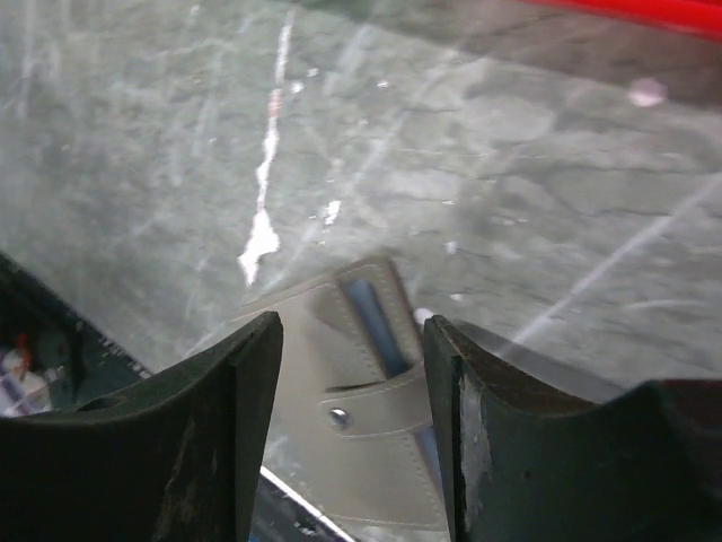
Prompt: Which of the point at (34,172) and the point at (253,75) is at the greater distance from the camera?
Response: The point at (34,172).

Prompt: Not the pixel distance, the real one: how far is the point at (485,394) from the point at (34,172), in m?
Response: Just about 0.324 m.

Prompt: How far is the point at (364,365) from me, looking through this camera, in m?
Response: 0.165 m or so.

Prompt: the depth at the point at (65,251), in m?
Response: 0.291 m or so.

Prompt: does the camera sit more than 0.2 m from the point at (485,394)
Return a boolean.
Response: False

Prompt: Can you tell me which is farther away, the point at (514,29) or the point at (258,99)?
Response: The point at (258,99) is further away.

